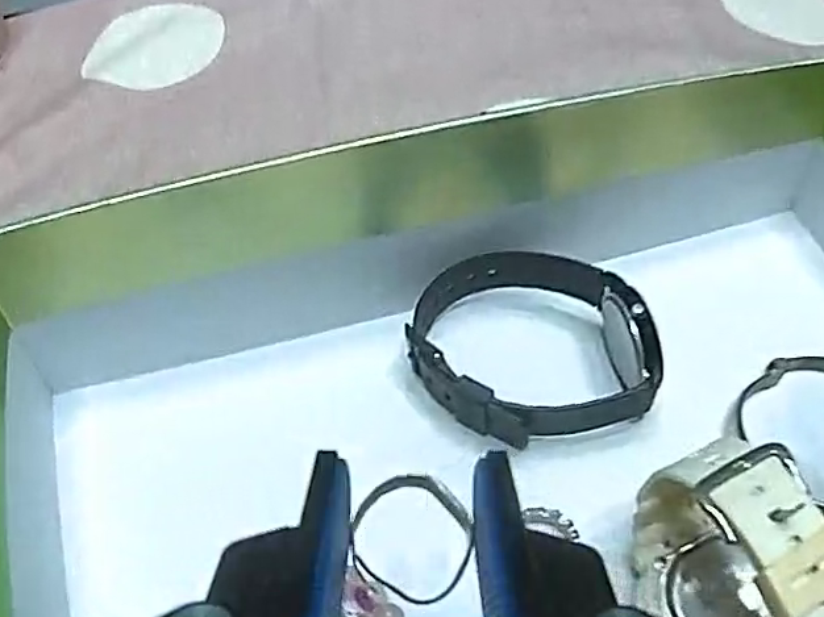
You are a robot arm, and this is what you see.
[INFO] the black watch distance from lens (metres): 0.218
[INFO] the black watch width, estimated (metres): 0.067
